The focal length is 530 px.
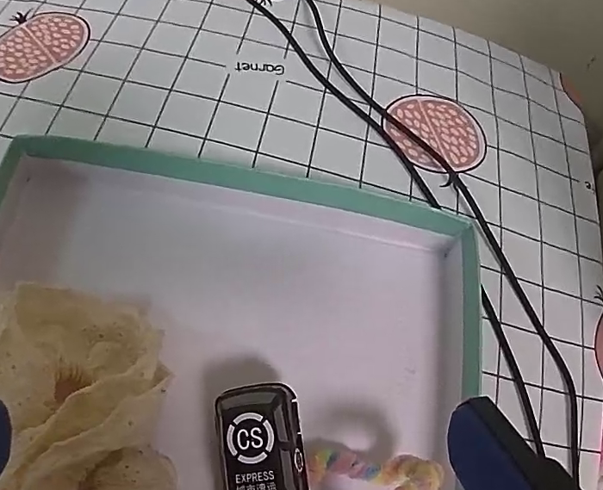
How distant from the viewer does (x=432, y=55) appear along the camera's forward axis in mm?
322

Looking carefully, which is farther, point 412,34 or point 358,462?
point 412,34

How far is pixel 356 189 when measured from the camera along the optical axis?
0.244 meters

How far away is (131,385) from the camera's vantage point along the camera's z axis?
0.586 feet

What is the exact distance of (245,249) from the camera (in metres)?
0.240

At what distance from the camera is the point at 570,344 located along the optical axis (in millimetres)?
248

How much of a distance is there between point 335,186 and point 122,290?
0.351 feet

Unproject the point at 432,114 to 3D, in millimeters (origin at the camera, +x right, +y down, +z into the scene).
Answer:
(78, -76, 300)

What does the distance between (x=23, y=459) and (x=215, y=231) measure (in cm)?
13.2

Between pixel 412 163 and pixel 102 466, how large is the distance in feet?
0.699

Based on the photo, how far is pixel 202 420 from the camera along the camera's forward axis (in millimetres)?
205

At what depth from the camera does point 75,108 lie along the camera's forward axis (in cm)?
26.8

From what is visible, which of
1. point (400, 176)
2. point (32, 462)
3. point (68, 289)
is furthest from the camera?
point (400, 176)

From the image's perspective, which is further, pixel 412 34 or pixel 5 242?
pixel 412 34

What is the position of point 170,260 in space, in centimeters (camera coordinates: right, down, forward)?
(-5.9, 0.7, 23.3)

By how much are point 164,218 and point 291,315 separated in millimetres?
75

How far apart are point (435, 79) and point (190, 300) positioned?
203mm

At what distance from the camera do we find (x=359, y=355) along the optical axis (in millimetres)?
227

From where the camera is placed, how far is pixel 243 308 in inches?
8.98

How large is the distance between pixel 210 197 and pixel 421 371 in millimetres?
127

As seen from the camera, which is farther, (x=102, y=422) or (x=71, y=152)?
(x=71, y=152)

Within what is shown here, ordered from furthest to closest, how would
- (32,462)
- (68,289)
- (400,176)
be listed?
(400,176) → (68,289) → (32,462)

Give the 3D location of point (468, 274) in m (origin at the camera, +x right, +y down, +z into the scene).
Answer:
(0.080, 0.014, 0.246)
